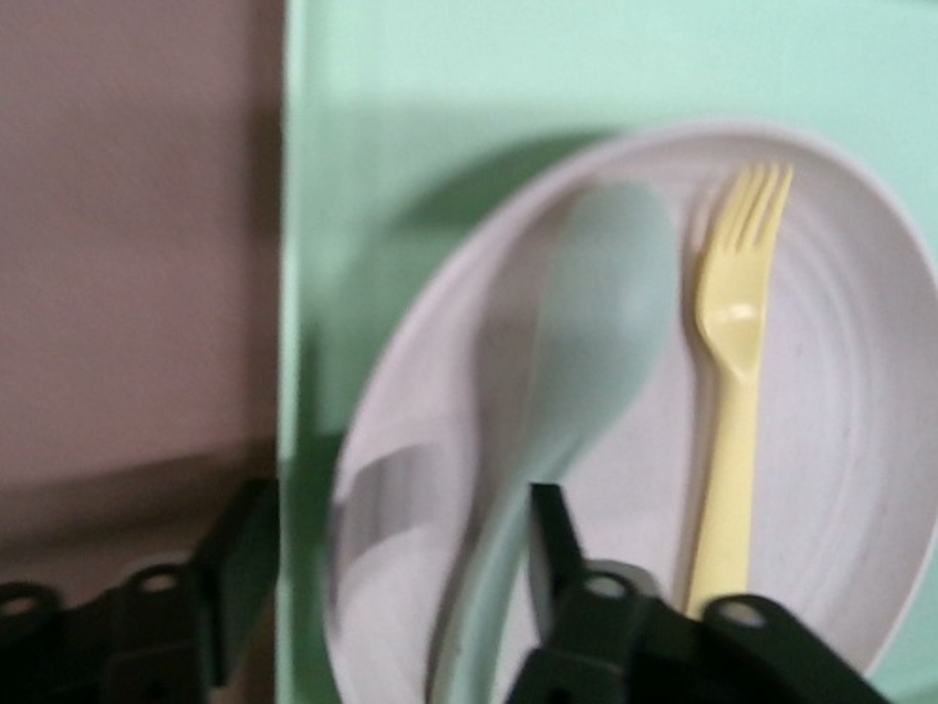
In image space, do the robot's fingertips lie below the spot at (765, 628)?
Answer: no
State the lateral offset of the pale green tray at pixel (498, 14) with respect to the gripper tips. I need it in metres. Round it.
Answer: right: 0.02
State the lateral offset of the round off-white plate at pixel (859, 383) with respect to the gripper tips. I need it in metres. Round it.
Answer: right: 0.14
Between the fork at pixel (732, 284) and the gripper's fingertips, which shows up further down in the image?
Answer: the gripper's fingertips
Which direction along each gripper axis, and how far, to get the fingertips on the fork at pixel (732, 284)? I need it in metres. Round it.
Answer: right: 0.09 / up: 0.05 / forward: 0.04
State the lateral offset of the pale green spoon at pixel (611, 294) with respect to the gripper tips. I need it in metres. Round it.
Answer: right: 0.05
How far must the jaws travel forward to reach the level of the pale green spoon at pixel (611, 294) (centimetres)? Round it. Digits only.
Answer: 2
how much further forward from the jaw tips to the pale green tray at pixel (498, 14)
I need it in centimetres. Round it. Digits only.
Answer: 2
